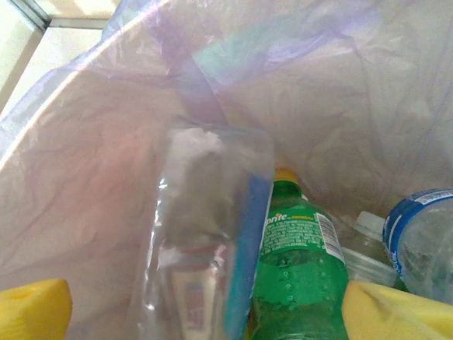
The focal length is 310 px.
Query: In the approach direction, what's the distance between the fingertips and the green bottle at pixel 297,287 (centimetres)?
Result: That'd be 4.8 cm.
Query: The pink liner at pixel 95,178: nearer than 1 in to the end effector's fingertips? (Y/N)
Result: N
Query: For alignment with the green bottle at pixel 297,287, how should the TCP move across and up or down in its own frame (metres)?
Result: Move 0.047 m right and 0.045 m down.
